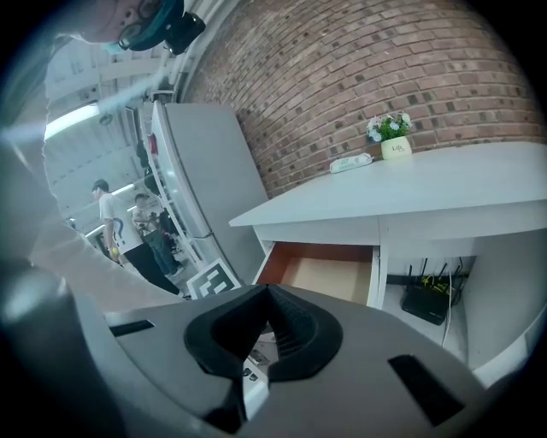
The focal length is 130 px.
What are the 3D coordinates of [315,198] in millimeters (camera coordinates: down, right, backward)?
(-40, 83, -240)

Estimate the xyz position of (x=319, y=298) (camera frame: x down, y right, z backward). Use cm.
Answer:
(5.3, 3.1, -7.6)

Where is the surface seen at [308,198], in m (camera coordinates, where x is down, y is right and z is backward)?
(-0.040, 0.073, -0.255)

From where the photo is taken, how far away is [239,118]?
0.846m

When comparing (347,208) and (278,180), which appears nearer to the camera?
(347,208)

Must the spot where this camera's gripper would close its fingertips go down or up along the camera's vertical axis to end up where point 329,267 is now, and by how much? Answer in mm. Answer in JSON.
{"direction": "down", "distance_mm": 87}

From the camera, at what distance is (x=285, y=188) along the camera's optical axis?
2.923ft

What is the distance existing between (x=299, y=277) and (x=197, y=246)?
0.809 m

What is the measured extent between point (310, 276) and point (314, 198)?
9.57 inches

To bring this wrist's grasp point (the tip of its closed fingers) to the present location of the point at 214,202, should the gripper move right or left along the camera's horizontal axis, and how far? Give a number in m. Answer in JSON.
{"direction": "left", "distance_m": 0.306}

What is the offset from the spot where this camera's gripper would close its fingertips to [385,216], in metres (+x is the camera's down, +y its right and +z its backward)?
(-0.057, 0.159, -0.035)

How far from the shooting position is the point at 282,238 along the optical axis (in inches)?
12.49

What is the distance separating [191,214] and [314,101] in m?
0.869

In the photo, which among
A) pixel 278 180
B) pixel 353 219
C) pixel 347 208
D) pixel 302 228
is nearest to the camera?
pixel 347 208

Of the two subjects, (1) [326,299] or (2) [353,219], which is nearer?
(1) [326,299]

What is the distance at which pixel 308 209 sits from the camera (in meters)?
0.182

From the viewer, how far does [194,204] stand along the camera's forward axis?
0.586 metres

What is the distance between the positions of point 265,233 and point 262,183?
731mm

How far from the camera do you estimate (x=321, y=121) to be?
0.551 meters

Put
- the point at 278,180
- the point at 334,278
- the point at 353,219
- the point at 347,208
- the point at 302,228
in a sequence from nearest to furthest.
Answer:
the point at 347,208
the point at 353,219
the point at 302,228
the point at 334,278
the point at 278,180

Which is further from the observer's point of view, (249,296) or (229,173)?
(229,173)

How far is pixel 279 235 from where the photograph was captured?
321 millimetres

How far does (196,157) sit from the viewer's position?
59.6 cm

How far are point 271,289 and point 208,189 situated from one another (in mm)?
681

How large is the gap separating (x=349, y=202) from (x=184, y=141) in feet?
2.610

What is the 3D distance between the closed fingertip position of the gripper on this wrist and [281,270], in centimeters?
32.9

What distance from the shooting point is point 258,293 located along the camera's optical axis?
0.287ft
